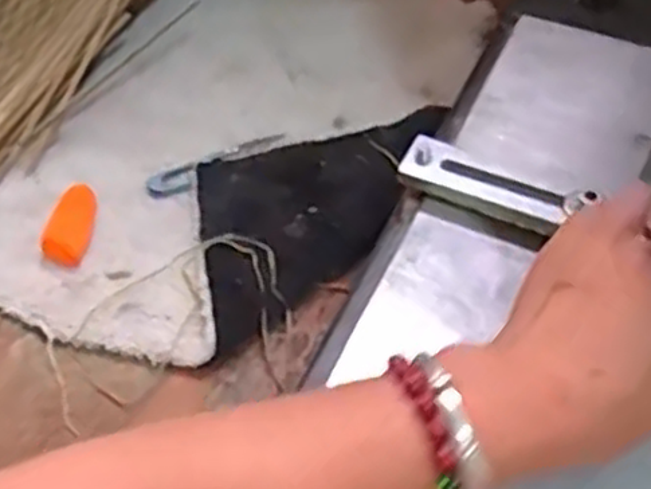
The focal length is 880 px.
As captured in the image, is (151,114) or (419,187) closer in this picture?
(419,187)

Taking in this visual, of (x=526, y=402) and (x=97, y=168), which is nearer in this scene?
(x=526, y=402)

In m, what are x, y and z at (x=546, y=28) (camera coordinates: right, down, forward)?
(0.143, -0.139, 0.573)

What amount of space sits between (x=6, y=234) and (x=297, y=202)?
18.4cm

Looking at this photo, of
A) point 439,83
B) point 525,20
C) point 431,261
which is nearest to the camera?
point 431,261

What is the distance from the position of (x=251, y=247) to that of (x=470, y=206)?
14.1 centimetres

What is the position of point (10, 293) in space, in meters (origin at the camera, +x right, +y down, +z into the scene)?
(-0.192, 0.030, 0.536)

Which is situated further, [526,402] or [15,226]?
[15,226]

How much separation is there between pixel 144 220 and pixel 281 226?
9.1cm

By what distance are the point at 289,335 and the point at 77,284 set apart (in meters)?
0.135

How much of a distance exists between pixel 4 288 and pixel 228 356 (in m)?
0.150

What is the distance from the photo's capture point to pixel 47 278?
0.541m

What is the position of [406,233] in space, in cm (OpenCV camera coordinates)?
(4.2, -0.6, 46.3)

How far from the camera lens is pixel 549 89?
1.763ft

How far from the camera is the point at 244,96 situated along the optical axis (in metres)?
0.647

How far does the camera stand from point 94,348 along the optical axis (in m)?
0.510

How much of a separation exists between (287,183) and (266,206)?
2.5 cm

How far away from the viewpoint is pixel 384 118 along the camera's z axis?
624 mm

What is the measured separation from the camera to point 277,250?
0.536 meters

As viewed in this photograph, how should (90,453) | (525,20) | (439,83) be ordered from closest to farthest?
1. (90,453)
2. (525,20)
3. (439,83)

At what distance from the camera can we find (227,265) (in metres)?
0.532

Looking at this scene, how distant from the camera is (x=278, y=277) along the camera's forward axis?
527 mm

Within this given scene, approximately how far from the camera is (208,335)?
1.656 ft
